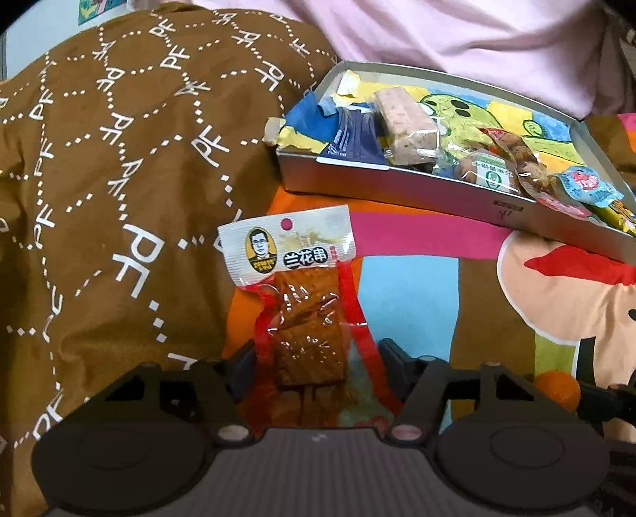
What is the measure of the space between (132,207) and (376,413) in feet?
0.548

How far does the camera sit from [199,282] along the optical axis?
151 mm

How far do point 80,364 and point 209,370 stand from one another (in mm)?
68

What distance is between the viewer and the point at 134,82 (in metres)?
0.186

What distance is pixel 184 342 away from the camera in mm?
133

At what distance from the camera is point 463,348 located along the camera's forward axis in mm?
154

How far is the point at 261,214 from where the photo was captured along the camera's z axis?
20.3cm

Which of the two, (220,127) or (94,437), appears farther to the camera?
(220,127)

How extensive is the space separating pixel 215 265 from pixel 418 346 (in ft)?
0.403

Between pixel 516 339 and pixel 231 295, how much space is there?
0.177 meters

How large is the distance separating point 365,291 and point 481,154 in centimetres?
14.8

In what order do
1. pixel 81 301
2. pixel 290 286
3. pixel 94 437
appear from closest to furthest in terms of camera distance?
pixel 94 437, pixel 81 301, pixel 290 286

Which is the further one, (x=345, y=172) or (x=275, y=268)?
(x=345, y=172)

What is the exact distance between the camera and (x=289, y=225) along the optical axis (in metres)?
0.162

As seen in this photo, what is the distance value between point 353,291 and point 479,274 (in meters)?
0.086

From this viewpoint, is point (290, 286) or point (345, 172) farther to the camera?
point (345, 172)

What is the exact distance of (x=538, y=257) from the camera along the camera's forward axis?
0.574 ft

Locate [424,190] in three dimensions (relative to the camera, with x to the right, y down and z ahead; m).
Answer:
(0.070, -0.058, 0.184)

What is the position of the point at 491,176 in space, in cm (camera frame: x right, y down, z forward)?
(12.2, -7.1, 17.6)

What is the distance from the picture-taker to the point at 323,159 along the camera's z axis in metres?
0.175

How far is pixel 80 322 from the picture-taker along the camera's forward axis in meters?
0.100

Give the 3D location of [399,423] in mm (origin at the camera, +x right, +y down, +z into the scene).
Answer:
(19, 36, 63)

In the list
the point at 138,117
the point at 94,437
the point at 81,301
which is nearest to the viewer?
the point at 94,437
